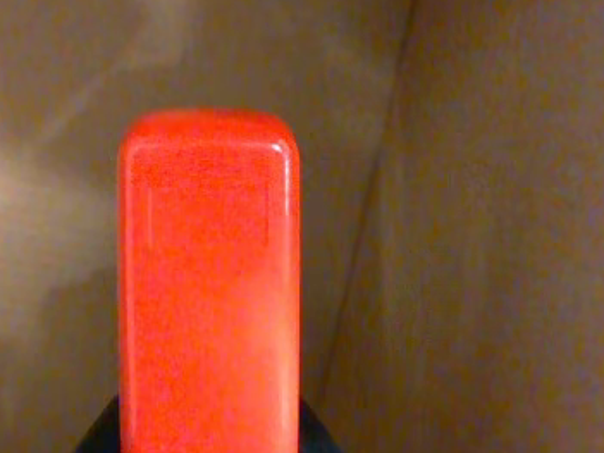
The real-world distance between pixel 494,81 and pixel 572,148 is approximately 0.027m.
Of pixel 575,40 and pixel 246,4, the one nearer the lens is pixel 575,40.
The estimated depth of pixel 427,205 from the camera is 0.130m.
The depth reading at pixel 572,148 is 0.091m.
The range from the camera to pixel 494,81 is 0.113m.
